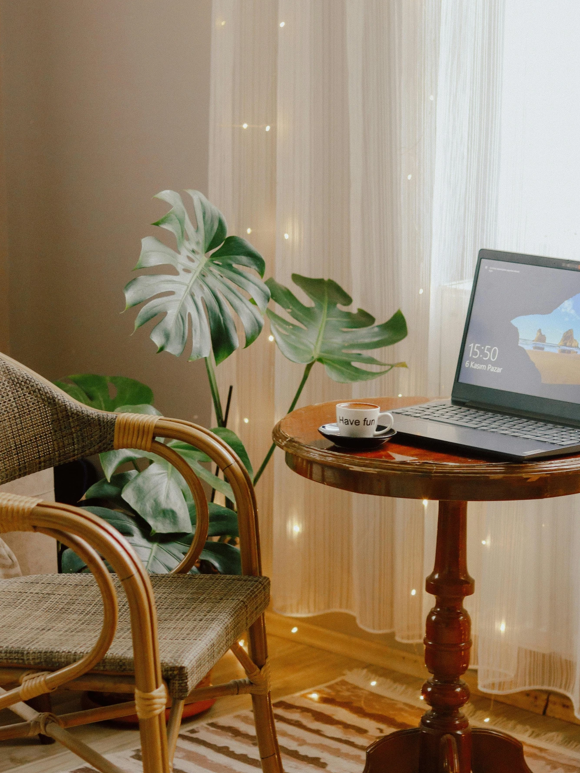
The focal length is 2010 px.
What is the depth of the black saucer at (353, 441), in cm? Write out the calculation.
Opposite edges: (318, 429), (394, 435)
Actual span ≈ 10.8 cm
Apparent span = √((394 − 318)² + (435 − 429)²) = 76 px
Distance from the camera = focal length × actual span ÷ apparent span = 2010 × 10.8 ÷ 76 = 285.6 cm
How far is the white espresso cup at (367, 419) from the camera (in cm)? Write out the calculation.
Opposite edges: (336, 420), (393, 420)
Actual span ≈ 8.1 cm
Apparent span = 393 − 336 = 57 px
Distance from the camera = focal length × actual span ÷ apparent span = 2010 × 8.1 ÷ 57 = 285.6 cm
